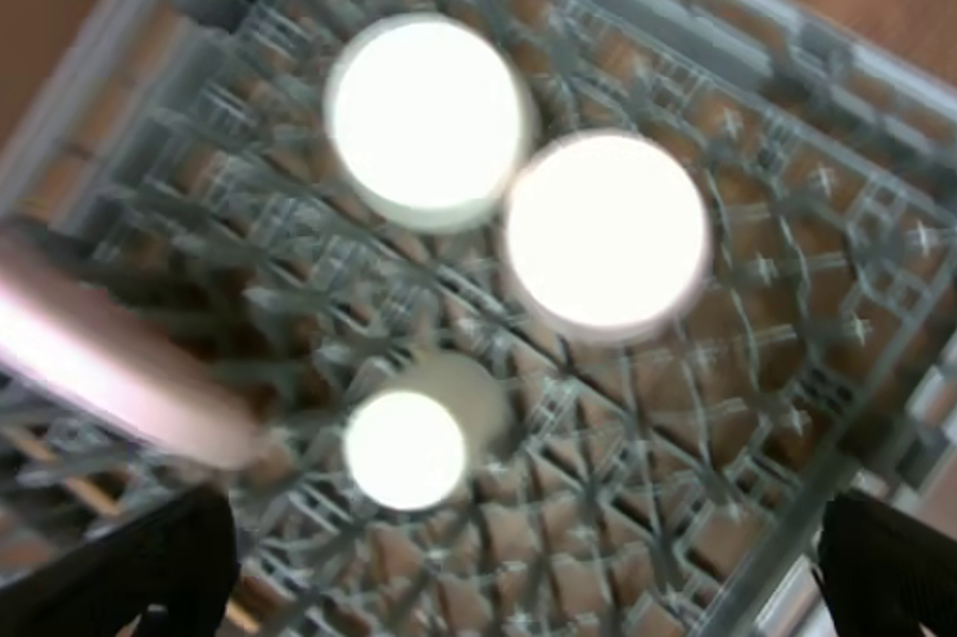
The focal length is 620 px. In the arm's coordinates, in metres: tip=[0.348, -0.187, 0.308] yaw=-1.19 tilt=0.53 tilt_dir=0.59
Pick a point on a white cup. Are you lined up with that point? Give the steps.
White cup: at (609, 237)
Spot straight below the gripper: (585, 391)
Error right in the picture ≈ 0.014 m
Error up in the picture ≈ 0.081 m
Picture right, in the arm's axes = (cos(yaw), sin(yaw)) = (cos(-1.19), sin(-1.19)) = (0.372, -0.928)
Picture up, in the arm's axes = (-sin(yaw), cos(yaw)) = (0.928, 0.372)
Move = error right × picture right + error up × picture up = 0.014 × (0.372, -0.928) + 0.081 × (0.928, 0.372) = (0.080, 0.017) m
Goal = tip + move = (0.348, -0.187) + (0.080, 0.017) = (0.428, -0.170) m
Length of the move = √(0.080² + 0.017²) = 0.082 m
Lined up (within 0.02 m)? 0.082 ≥ 0.02, so no
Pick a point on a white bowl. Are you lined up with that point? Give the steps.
White bowl: at (428, 118)
Spot straight below the gripper: (585, 391)
Error right in the picture ≈ -0.077 m
Error up in the picture ≈ 0.143 m
Picture right, in the arm's axes = (cos(yaw), sin(yaw)) = (cos(-1.19), sin(-1.19)) = (0.372, -0.928)
Picture up, in the arm's axes = (-sin(yaw), cos(yaw)) = (0.928, 0.372)
Move = error right × picture right + error up × picture up = -0.077 × (0.372, -0.928) + 0.143 × (0.928, 0.372) = (0.104, 0.125) m
Goal = tip + move = (0.348, -0.187) + (0.104, 0.125) = (0.452, -0.062) m
Length of the move = √(0.104² + 0.125²) = 0.163 m
Lined up (within 0.02 m)? 0.163 ≥ 0.02, so no
